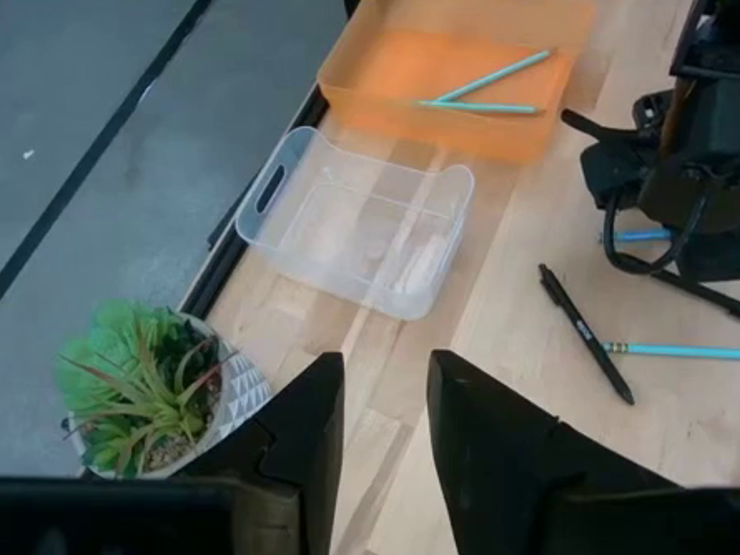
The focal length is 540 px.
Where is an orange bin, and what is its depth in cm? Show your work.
Pixel: (436, 32)
Opposite edges: (341, 36), (566, 83)
Size in pixels = sqrt((566 - 341)^2 + (83 - 36)^2) = 230 px
Real size: about 26.0 cm
Depth = focal length * real size / size in pixels = 540 * 26.0 / 230 = 61.0 cm
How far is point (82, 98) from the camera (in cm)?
204.2
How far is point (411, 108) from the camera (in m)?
0.57
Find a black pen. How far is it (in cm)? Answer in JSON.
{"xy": [551, 284], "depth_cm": 49.7}
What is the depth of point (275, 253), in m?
0.54
